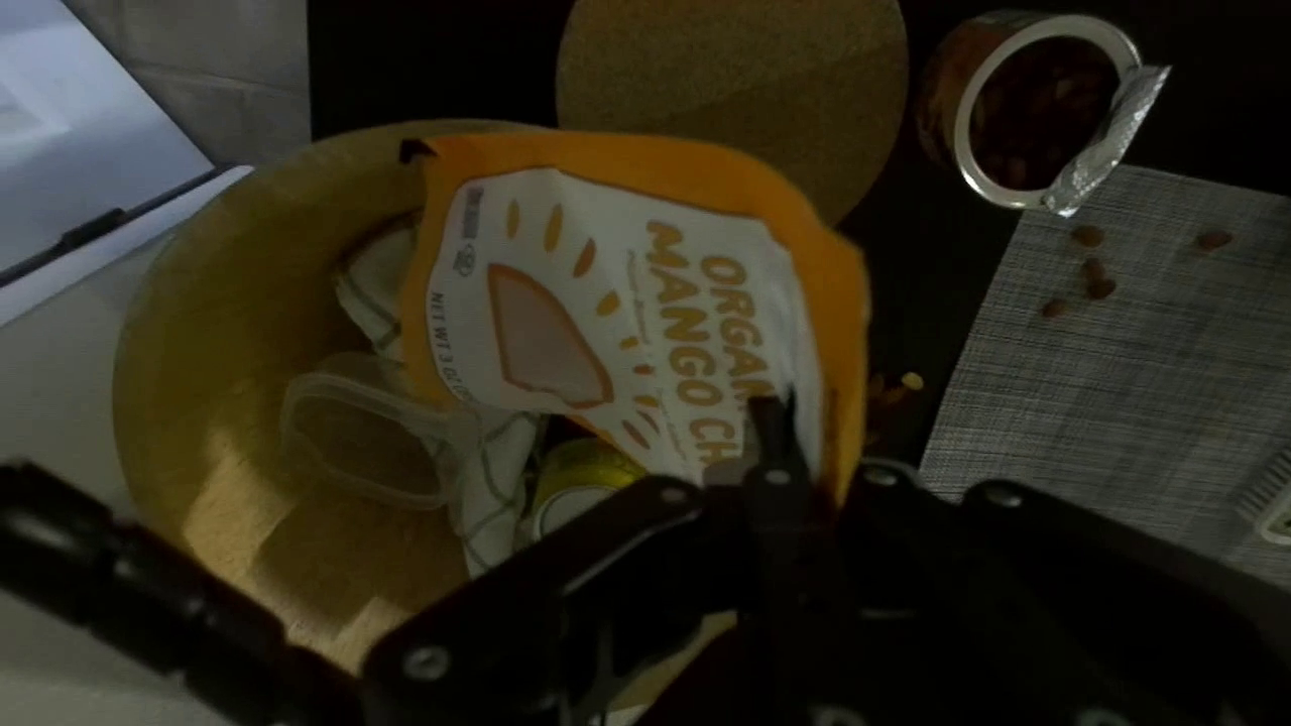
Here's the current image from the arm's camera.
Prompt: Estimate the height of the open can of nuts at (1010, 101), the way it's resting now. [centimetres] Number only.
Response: 6.3

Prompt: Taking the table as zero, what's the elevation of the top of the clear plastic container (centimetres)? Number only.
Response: 13.2

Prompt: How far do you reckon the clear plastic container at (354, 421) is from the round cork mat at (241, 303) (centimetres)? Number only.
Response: 8.5

